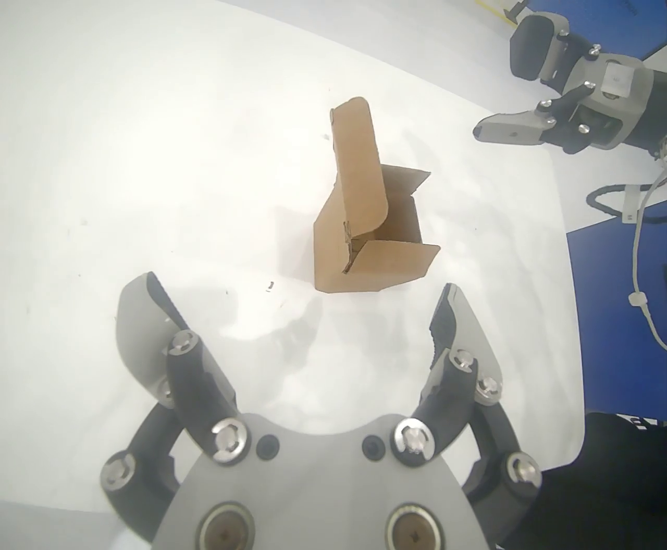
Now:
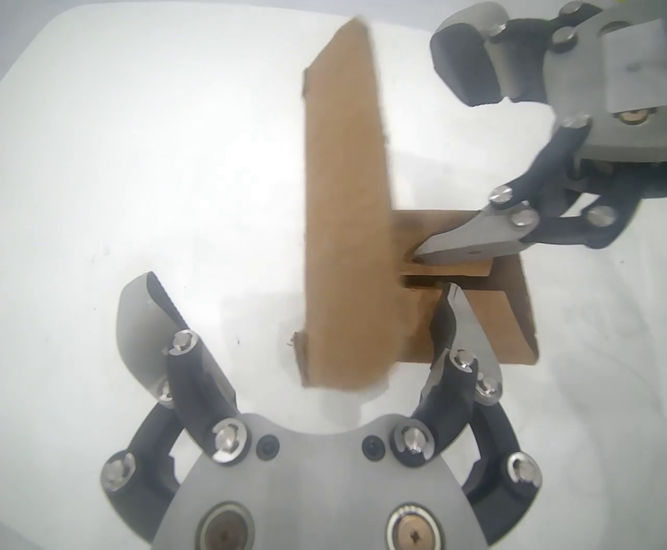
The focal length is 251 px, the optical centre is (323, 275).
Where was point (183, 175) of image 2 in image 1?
[156, 151]
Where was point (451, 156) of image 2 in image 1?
hidden
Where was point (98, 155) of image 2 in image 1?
[59, 126]
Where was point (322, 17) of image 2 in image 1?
[271, 19]
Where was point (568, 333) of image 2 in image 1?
[446, 274]
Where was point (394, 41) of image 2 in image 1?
[332, 53]
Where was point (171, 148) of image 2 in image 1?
[140, 125]
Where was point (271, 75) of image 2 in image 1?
[230, 67]
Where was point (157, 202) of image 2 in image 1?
[134, 176]
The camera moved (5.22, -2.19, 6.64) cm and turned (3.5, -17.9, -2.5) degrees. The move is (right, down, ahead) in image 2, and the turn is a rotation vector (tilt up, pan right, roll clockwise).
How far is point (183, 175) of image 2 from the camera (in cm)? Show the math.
In image 1: (156, 151)
Lens distortion: too large to triangulate
Depth ≈ 23.3 cm
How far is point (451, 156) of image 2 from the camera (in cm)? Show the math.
In image 1: hidden, so can't triangulate
Depth ≈ 24.3 cm
